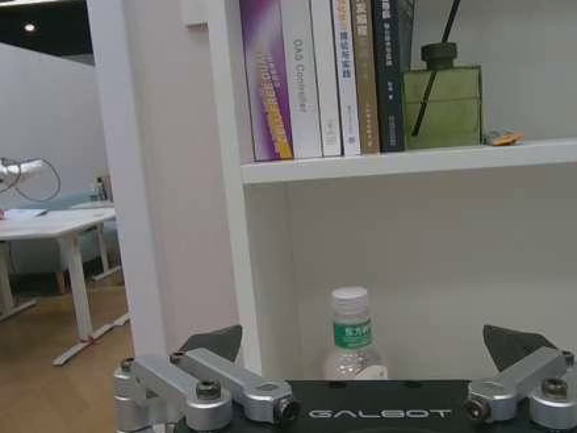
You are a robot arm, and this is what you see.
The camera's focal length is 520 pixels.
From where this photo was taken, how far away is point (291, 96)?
~54.8 centimeters
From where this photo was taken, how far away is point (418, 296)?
~74.4 centimeters
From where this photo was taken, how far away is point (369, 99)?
~53.0 centimeters
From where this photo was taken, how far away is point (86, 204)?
~435.1 centimeters
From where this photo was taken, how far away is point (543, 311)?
~71.7 centimeters
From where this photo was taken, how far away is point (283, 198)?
~72.2 centimeters
